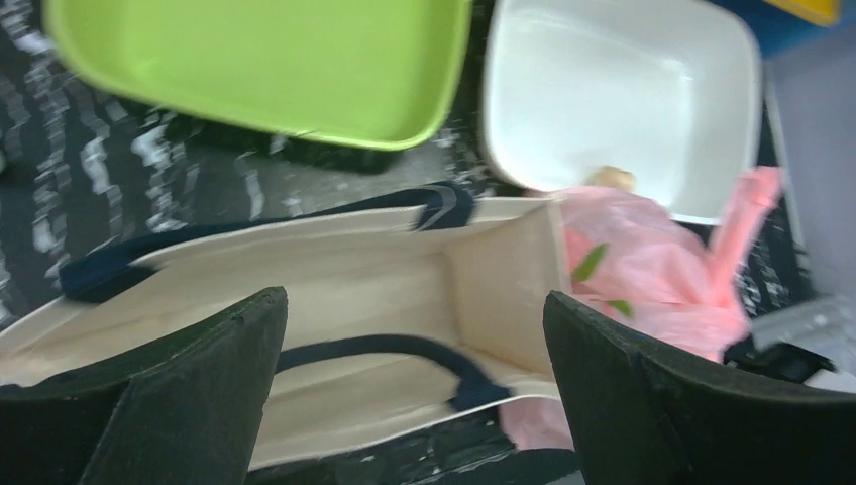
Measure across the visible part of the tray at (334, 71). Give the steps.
Actual size ≈ 33.6 cm
Edge pixels: (80, 75), (458, 75)
Size in pixels = 458 - 80 = 378 px
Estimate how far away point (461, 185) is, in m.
0.53
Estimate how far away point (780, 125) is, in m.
0.68
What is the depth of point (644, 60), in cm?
59.9
